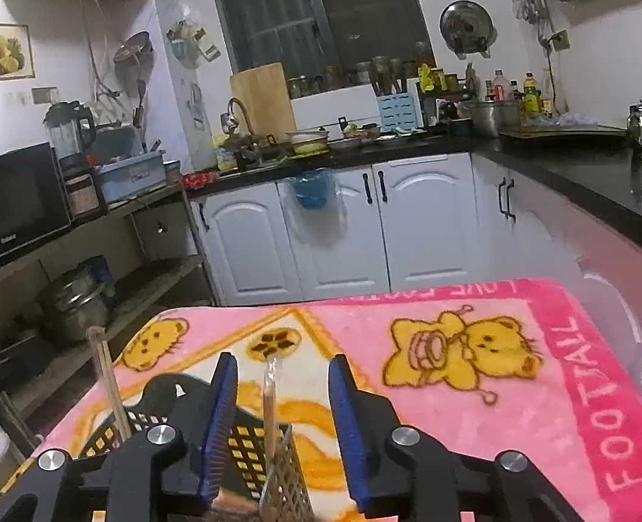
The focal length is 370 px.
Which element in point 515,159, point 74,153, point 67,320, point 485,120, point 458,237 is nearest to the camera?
point 515,159

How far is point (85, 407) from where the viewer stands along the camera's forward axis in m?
0.466

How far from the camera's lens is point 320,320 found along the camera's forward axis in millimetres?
611

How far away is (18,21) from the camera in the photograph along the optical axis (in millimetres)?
926

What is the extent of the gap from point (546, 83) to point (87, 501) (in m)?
1.949

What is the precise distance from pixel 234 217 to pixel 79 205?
73.1 cm

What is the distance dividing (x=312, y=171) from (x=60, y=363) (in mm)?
1168

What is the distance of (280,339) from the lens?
1.899ft

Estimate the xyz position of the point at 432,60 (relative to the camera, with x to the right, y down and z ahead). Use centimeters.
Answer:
(62.5, -107.3, 171.0)

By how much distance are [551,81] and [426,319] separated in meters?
1.493

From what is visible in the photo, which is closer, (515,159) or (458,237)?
(515,159)

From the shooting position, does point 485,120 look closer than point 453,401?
No

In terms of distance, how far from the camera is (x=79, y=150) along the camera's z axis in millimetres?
1033

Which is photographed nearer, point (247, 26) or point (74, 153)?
point (74, 153)

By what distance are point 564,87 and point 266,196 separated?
1.470 metres

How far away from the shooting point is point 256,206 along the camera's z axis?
5.204ft

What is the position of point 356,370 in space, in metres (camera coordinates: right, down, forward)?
(0.048, 0.143, 0.472)

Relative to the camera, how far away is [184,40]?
1.720m

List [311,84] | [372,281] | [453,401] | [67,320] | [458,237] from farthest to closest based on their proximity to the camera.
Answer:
[311,84] → [372,281] → [458,237] → [67,320] → [453,401]

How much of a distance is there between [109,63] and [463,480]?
2160mm

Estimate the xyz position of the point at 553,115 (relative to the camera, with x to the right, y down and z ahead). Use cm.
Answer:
(103.4, -63.8, 128.8)

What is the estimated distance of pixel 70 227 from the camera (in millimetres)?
929

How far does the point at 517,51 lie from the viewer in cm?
153.1
